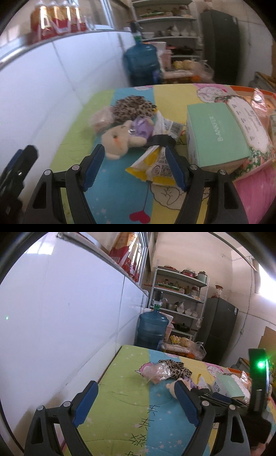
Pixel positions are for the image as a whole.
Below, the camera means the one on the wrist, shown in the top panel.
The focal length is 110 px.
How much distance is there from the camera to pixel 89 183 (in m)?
0.066

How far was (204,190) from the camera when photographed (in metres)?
0.096

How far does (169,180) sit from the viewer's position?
114 millimetres

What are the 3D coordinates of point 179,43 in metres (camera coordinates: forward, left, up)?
(1.459, -0.787, 1.349)

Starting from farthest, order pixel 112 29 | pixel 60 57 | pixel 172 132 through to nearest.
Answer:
pixel 112 29
pixel 60 57
pixel 172 132

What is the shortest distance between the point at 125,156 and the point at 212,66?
1952mm

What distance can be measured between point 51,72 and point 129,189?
0.332 metres

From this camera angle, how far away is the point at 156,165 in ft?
0.400

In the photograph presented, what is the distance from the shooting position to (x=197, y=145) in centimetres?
8.9

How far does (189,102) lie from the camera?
0.755ft

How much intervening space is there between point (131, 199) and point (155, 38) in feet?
6.180

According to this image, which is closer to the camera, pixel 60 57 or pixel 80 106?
pixel 60 57

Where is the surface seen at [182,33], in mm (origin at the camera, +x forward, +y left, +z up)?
(1171, -729, 1329)

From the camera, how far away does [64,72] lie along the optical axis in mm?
255

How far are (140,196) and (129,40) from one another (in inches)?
46.51

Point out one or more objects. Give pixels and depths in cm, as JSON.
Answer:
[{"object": "mint box", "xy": [215, 134], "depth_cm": 8.7}, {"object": "leopard-print cloth", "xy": [134, 107], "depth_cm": 23.3}, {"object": "cream plush bear", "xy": [119, 139], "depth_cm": 15.0}, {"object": "yellow snack pouch", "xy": [153, 169], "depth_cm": 12.1}, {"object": "striped quilt", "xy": [112, 189], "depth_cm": 13.1}]

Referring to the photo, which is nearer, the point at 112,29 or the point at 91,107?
the point at 91,107

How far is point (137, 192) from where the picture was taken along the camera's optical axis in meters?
0.123
